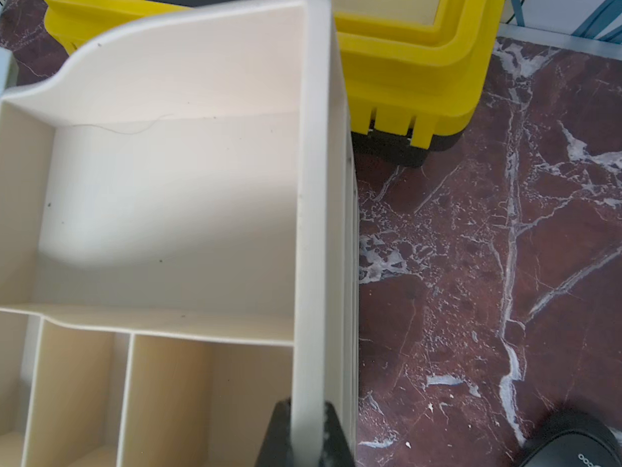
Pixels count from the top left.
Estimate how far from the lens the yellow toolbox at [402, 32] is.
8.1 inches
Compute the depth of point [316, 282] in camera coordinates.
3.3 inches
please estimate depth for point [443, 333]
13.6 inches
